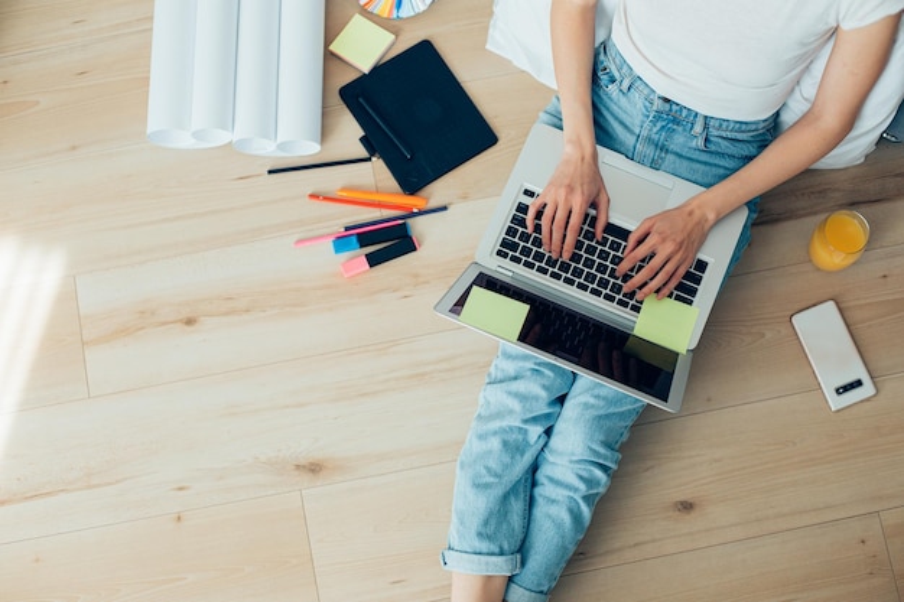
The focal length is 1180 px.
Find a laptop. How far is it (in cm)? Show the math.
Location: (587, 282)
Endpoints: (483, 238), (705, 322)
Span in pixels = sqrt((705 - 483)^2 + (322 - 238)^2) = 237 px
Physical span ≈ 30.8 cm
Distance = focal length * physical span / span in pixels = 1180 * 30.8 / 237 = 153.4 cm
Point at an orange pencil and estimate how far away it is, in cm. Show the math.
Location: (361, 202)
Endpoints: (308, 197), (413, 210)
Span in pixels = sqrt((413 - 308)^2 + (210 - 197)^2) = 106 px
Physical span ≈ 15.4 cm
Distance = focal length * physical span / span in pixels = 1180 * 15.4 / 106 = 171.4 cm
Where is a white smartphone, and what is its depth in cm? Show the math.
Location: (833, 355)
Endpoints: (810, 308), (855, 402)
Span in pixels = sqrt((855 - 810)^2 + (402 - 308)^2) = 104 px
Physical span ≈ 15.0 cm
Distance = focal length * physical span / span in pixels = 1180 * 15.0 / 104 = 170.2 cm
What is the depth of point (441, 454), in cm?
169.2
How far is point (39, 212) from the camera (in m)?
1.749
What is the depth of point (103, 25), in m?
1.793
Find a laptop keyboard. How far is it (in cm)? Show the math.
Location: (585, 260)
Endpoints: (504, 234), (695, 295)
Span in pixels = sqrt((695 - 504)^2 + (295 - 234)^2) = 201 px
Physical span ≈ 26.1 cm
Distance = focal length * physical span / span in pixels = 1180 * 26.1 / 201 = 153.2 cm
